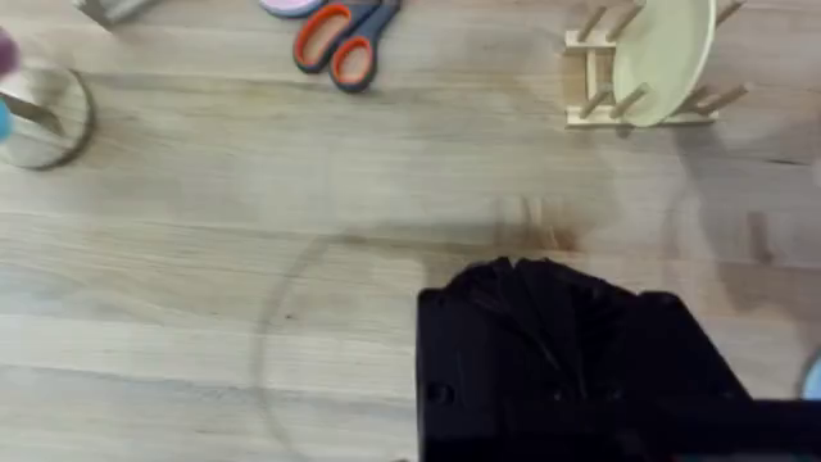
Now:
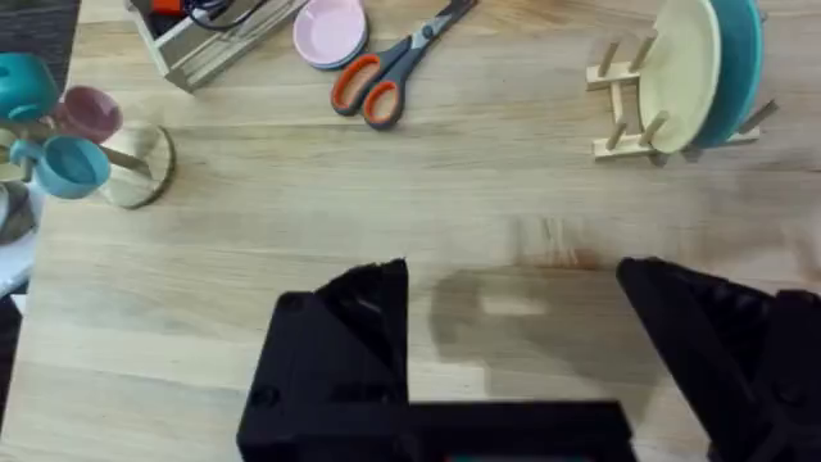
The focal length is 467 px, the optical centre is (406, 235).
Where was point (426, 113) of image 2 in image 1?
[402, 77]
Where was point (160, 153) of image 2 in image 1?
[74, 103]
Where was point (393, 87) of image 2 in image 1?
[365, 45]
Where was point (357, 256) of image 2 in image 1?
[326, 233]
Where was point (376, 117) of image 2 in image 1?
[346, 78]
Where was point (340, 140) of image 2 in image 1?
[303, 101]
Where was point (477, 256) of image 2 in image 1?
[456, 234]
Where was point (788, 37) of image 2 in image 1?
[755, 27]
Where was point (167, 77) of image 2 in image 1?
[81, 8]
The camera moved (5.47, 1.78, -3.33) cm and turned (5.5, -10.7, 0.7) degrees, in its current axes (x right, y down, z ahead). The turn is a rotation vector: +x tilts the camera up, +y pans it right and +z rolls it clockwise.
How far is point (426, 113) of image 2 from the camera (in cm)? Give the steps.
Match in image 1: (402, 77)
Lens distortion: small
Without the rotation = (402, 77) rotated by (-5.5, 10.7, -0.7) degrees = (487, 123)
Disparity in x = 487 - 426 = 61 px
Pixels from centre = 487 - 406 = 81 px
Depth = (focal length * move right - pixels from centre * move ahead) / disparity = (467 * 5.47 - 81 * (-3.33)) / 61 = (2554.49 - (-269.73)) / 61 = 2824.22 / 61 = 46.3 cm
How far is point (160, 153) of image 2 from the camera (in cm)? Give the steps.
Match in image 1: (74, 103)
Lens distortion: small
Without the rotation = (74, 103) rotated by (-5.5, 10.7, -0.7) degrees = (195, 164)
Disparity in x = 195 - 160 = 35 px
Pixels from centre = 195 - 406 = -211 px
Depth = (focal length * move right - pixels from centre * move ahead) / disparity = (467 * 5.47 - (-211) * (-3.33)) / 35 = (2554.49 - 702.63) / 35 = 1851.86 / 35 = 52.9 cm
